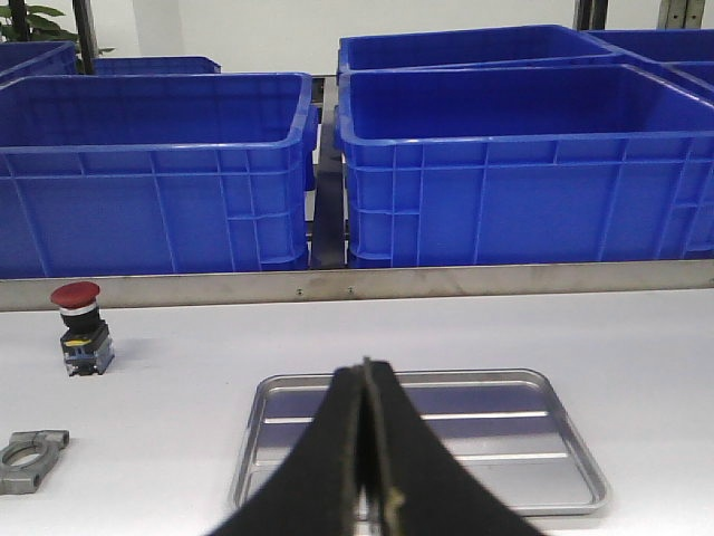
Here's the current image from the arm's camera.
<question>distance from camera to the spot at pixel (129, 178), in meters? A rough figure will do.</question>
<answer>0.55 m</answer>
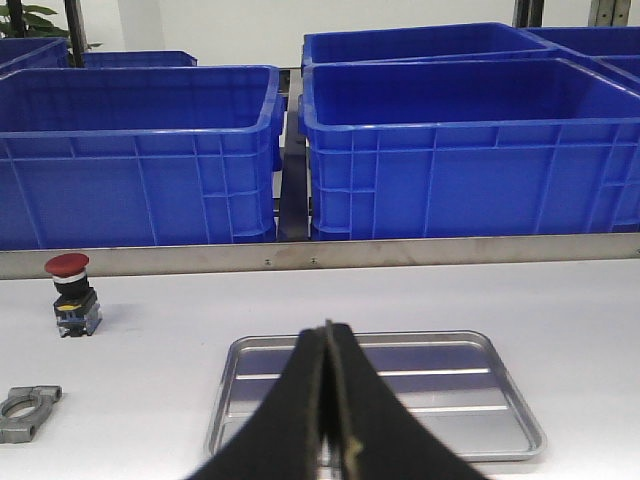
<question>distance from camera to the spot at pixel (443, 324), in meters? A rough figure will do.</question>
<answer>0.49 m</answer>
